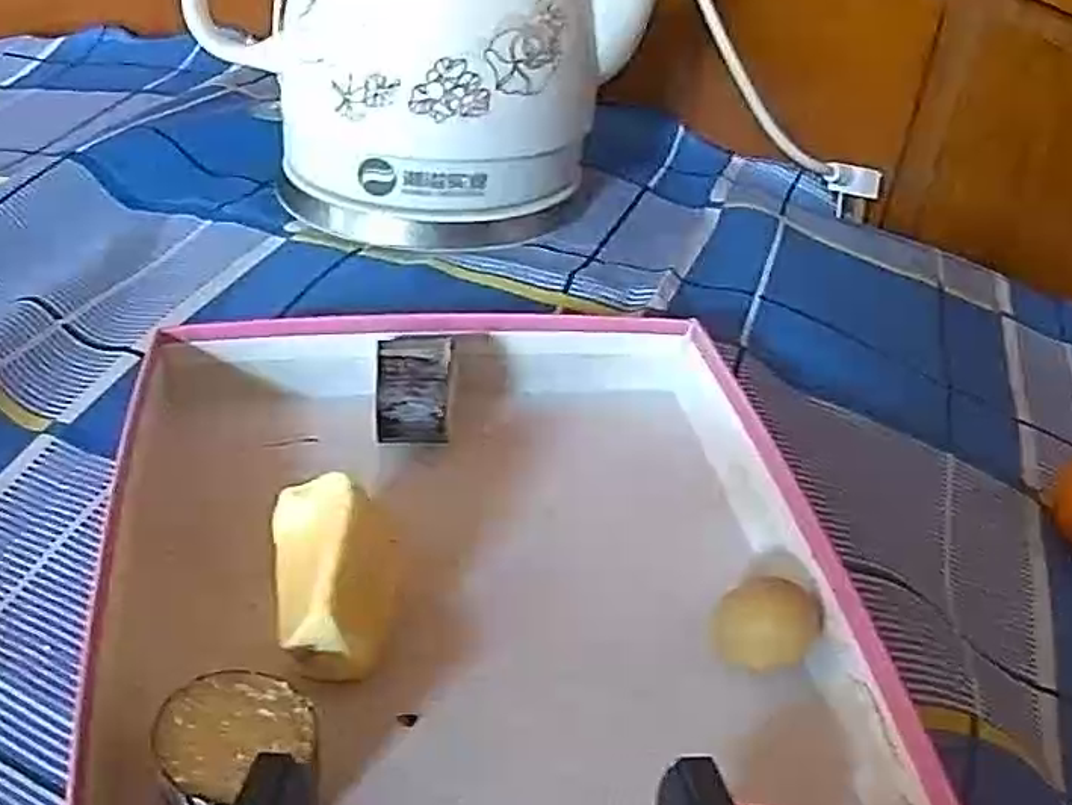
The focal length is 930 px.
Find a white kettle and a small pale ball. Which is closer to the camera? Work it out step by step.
White kettle: at (440, 55), depth ≈ 34.0 cm
Small pale ball: at (768, 622), depth ≈ 23.1 cm
Compare the depths: 23.1 < 34.0
Closer to the camera: small pale ball
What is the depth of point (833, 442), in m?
0.324
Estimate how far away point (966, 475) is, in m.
0.326
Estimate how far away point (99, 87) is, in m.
0.543
